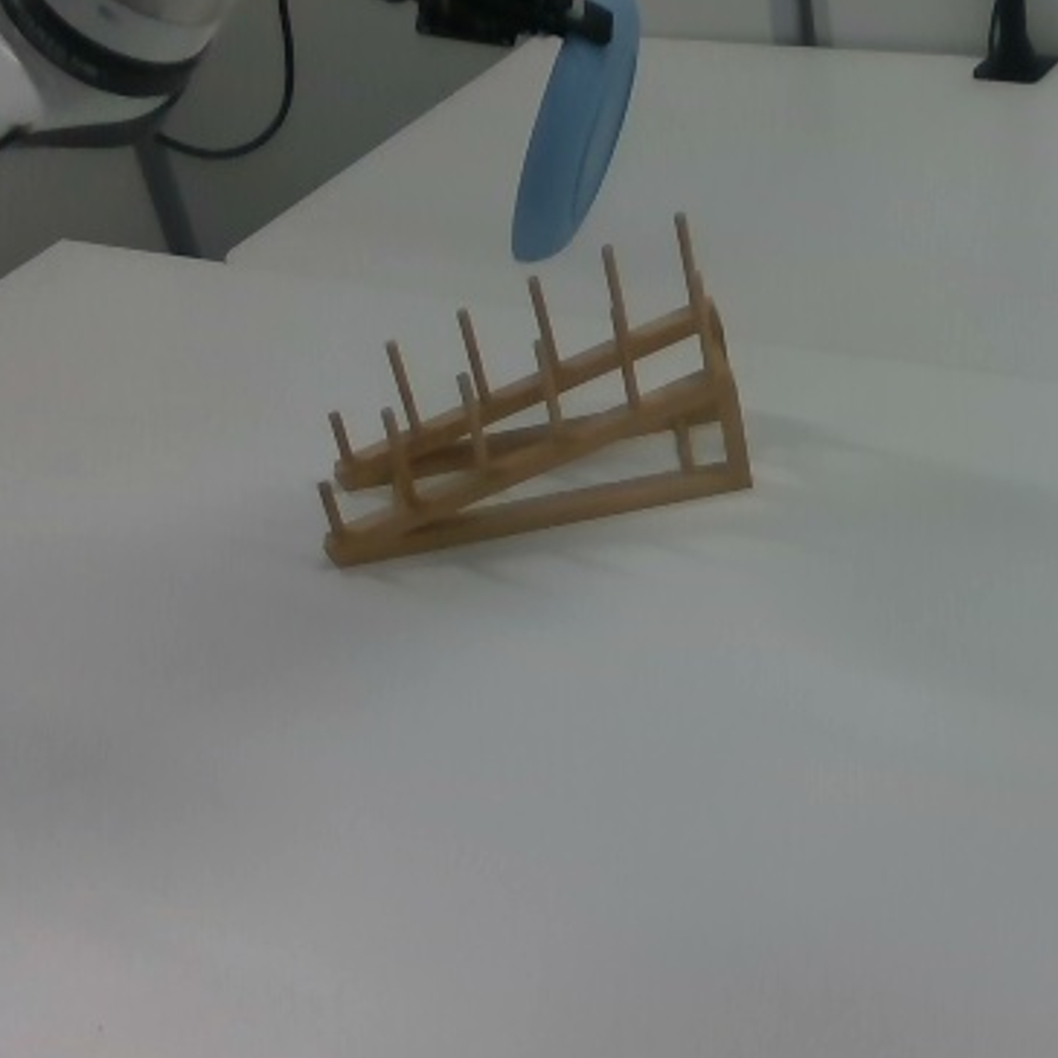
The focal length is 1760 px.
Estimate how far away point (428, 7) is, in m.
1.051
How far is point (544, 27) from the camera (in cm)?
105.5
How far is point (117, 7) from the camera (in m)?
0.828
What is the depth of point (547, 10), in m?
1.034
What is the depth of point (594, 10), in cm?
105.2
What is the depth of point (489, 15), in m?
1.034
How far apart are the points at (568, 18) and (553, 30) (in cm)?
1.6
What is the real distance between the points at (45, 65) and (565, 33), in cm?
31.8
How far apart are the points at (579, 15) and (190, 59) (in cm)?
25.4
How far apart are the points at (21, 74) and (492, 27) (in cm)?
29.8
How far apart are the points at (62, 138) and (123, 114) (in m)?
0.031
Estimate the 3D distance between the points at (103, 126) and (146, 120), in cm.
2.4
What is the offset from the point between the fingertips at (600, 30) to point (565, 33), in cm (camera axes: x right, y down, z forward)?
-2.0, 0.5, -1.3
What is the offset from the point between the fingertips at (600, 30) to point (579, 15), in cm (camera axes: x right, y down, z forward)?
-1.0, -0.3, -2.7
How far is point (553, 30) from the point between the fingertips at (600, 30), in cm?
3.2
